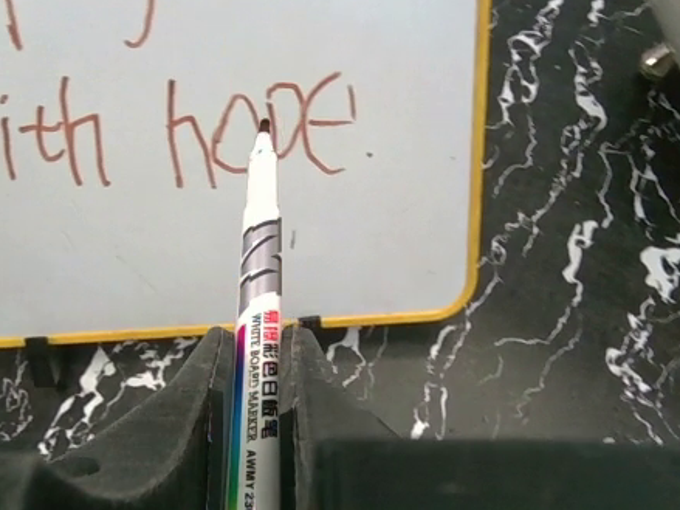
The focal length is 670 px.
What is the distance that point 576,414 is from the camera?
0.400 meters

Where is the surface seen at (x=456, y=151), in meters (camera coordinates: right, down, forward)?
(0.060, -0.054, 0.357)

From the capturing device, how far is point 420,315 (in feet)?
1.292

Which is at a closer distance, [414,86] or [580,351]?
[414,86]

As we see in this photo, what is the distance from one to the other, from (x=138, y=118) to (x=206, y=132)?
0.116 feet

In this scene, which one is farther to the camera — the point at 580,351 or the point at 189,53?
the point at 580,351

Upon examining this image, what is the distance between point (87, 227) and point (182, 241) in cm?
5.2

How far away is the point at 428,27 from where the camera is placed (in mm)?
331

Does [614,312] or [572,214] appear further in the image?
[572,214]

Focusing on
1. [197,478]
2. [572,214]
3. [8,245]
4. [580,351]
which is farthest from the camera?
[572,214]

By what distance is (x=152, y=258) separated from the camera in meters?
0.370

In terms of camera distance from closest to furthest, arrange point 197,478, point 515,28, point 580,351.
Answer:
point 197,478
point 580,351
point 515,28

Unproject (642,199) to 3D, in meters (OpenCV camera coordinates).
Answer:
(0.207, -0.038, 0.476)

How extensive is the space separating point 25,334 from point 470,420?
10.47 inches

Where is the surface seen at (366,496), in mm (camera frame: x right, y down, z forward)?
(2, 15, 41)

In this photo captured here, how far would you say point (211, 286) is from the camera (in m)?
0.379

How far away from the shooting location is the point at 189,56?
0.329 meters

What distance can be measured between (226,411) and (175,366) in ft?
0.979

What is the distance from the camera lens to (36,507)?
0.120 feet

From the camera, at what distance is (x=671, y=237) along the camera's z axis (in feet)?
1.514

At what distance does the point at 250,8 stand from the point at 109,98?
0.084 metres

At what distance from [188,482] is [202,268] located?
1.010 feet

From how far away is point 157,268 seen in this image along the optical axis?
37.2cm
